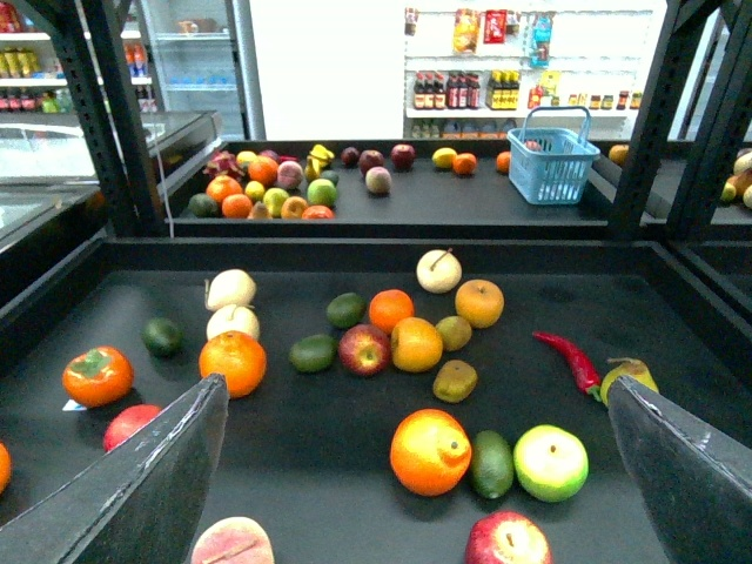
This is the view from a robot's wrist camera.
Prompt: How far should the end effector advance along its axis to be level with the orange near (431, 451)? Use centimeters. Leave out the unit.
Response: 27.9

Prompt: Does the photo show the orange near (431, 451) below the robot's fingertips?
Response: yes

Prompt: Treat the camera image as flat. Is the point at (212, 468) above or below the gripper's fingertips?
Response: below

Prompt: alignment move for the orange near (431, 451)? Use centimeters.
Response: right 5.2 / down 34.4

